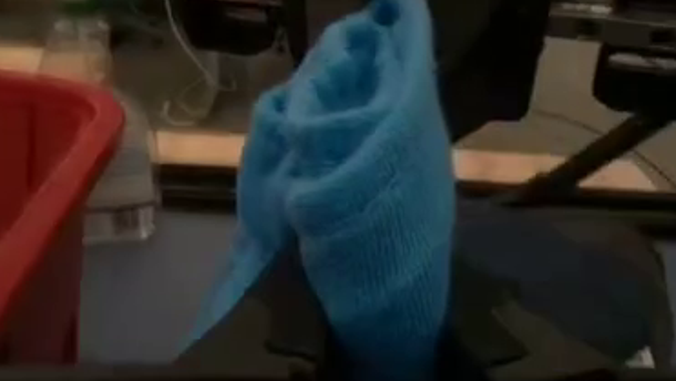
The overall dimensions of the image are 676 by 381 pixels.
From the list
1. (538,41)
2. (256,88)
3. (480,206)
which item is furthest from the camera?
(256,88)

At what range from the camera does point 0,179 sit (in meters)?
0.394

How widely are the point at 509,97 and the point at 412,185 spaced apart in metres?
0.112

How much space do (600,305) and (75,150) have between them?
371 millimetres

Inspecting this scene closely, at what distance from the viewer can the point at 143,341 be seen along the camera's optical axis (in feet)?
1.558

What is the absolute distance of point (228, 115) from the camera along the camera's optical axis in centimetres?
312.1

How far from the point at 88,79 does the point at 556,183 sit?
482mm

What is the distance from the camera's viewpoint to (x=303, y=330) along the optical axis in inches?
2.61

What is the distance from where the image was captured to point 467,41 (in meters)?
0.150

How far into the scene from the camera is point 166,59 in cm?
367.7

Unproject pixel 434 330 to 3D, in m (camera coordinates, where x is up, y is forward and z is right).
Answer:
(-0.017, 0.073, 0.012)

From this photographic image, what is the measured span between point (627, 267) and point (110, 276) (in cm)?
44.5

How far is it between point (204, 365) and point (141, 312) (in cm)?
47.9

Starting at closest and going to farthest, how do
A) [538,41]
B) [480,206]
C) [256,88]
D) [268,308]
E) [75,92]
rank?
[268,308] < [538,41] < [75,92] < [480,206] < [256,88]

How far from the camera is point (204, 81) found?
3.458 metres

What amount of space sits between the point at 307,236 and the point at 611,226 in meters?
0.523

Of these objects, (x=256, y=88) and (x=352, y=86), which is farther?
(x=256, y=88)

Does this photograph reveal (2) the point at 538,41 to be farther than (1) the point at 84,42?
No

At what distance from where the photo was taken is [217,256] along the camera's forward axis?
57.6cm

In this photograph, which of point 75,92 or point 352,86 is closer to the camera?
point 352,86

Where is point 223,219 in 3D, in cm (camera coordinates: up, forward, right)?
(-3.1, 63.2, -12.3)

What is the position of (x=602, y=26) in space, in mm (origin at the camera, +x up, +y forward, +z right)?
(48, 173, 78)

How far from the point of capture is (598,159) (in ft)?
2.050
